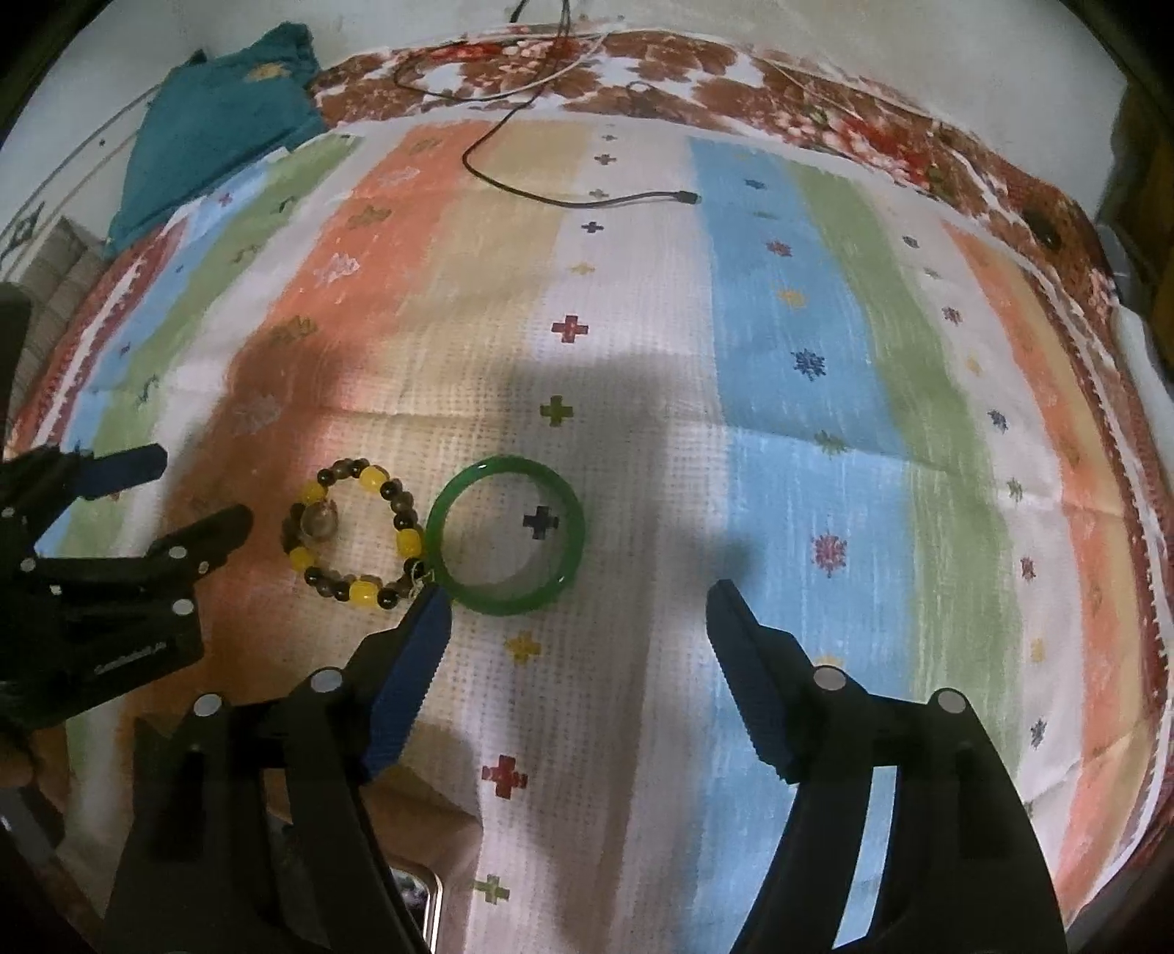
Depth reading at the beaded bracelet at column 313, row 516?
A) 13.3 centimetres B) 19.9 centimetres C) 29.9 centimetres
B)
